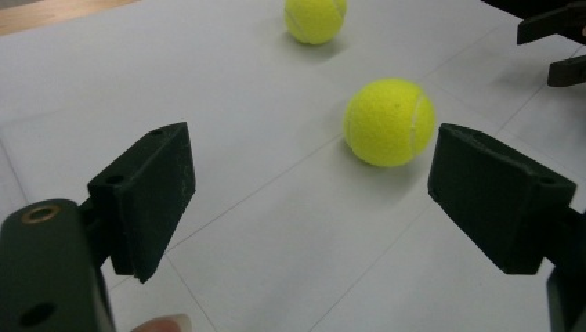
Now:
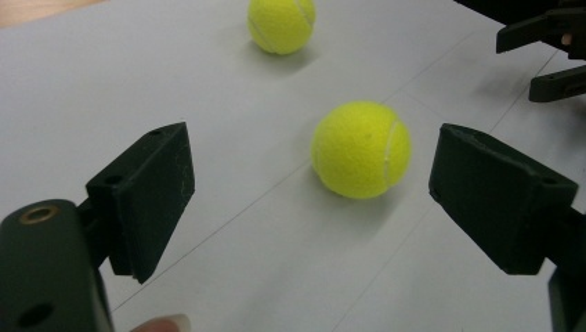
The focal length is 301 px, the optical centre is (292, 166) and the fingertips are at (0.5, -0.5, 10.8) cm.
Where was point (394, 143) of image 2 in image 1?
[420, 113]
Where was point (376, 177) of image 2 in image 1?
[403, 143]
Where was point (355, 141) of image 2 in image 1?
[385, 110]
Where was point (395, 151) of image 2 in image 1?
[421, 120]
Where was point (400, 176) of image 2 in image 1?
[425, 144]
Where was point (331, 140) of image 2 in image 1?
[362, 109]
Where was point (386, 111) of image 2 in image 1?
[413, 86]
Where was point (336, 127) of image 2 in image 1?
[368, 99]
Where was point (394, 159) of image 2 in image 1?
[420, 127]
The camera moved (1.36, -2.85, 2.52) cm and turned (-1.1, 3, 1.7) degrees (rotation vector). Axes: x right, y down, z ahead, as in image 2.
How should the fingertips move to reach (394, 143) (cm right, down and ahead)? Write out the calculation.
In image 1: (420, 113)
Lens distortion: small
Without the rotation = (420, 113) rotated by (1.1, -3, -1.7) degrees = (401, 105)
Shift in y = 105 - 143 = -38 px
Pixels from centre = 105 - 166 = -61 px
Depth = (focal length * move down - pixels from centre * move ahead) / shift = (301 * (-2.85) - (-61) * 2.52) / (-38) = (-857.85 - (-153.72)) / (-38) = -704.13 / (-38) = 18.5 cm
Right of the camera = (x - centre x) * depth / focal length = (394 - 292) * 18.5 / 301 = 6.3 cm
Down from the camera = (y - centre y) * depth / focal length = (143 - 166) * 18.5 / 301 = -1.4 cm
From the fingertips = (right, down, depth) - fingertips = (6.3, -1.4, 18.5) - (0.5, -0.5, 10.8) = (5.8, -0.9, 7.7) cm
Between the fingers? no
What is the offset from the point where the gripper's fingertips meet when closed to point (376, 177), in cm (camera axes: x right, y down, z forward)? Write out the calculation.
In image 1: (403, 143)
Lens distortion: small
Without the rotation = (403, 143) rotated by (1.1, -3, -1.7) degrees = (385, 135)
Shift in y = 135 - 177 = -42 px
Pixels from centre = 135 - 166 = -31 px
Depth = (focal length * move down - pixels from centre * move ahead) / shift = (301 * (-2.85) - (-31) * 2.52) / (-42) = (-857.85 - (-78.12)) / (-42) = -779.73 / (-42) = 18.6 cm
Right of the camera = (x - centre x) * depth / focal length = (376 - 292) * 18.6 / 301 = 5.2 cm
Down from the camera = (y - centre y) * depth / focal length = (177 - 166) * 18.6 / 301 = 0.7 cm
From the fingertips = (right, down, depth) - fingertips = (5.2, 0.7, 18.6) - (0.5, -0.5, 10.8) = (4.7, 1.2, 7.8) cm
Between the fingers? no
